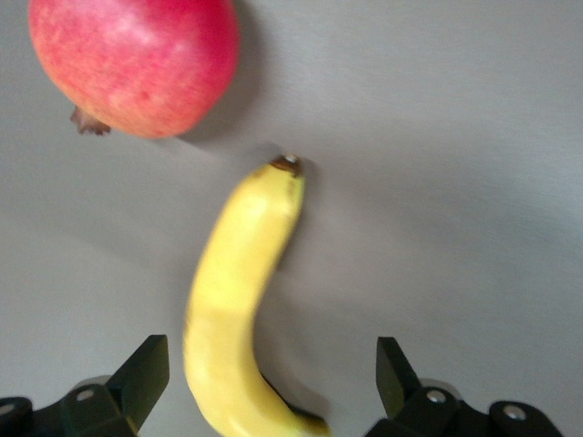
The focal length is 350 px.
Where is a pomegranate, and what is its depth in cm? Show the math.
Position in the image: (134, 63)
Opposite edges: (44, 69), (235, 69)
Size in pixels = 235 - 44 = 191 px
Physical size ≈ 7.0 cm
Depth = focal length × physical size / size in pixels = 350 × 7.0 / 191 = 12.8 cm
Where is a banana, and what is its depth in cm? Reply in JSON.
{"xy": [238, 291], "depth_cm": 18.0}
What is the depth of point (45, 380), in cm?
26.9
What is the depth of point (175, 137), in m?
0.197
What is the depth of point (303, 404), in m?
0.240
